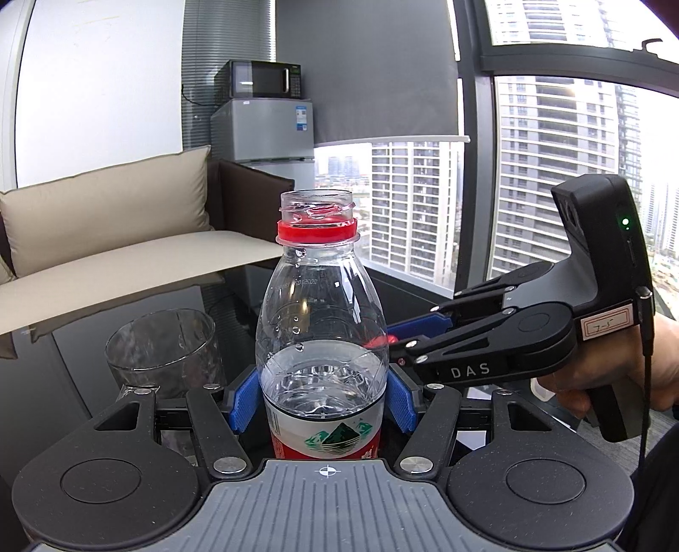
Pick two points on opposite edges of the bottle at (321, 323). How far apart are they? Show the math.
Real size ≈ 5.2 cm
Opposite edges: (258, 323), (385, 323)
Size in the image = 385 - 258 = 127 px
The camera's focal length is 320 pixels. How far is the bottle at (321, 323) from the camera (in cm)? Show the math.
Depth = focal length × real size / size in the image = 320 × 5.2 / 127 = 13.1 cm
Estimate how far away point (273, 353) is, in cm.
12.7
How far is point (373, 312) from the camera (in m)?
0.126
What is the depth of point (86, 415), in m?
0.245
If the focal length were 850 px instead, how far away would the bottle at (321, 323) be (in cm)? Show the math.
Depth = focal length × real size / size in the image = 850 × 5.2 / 127 = 34.8 cm
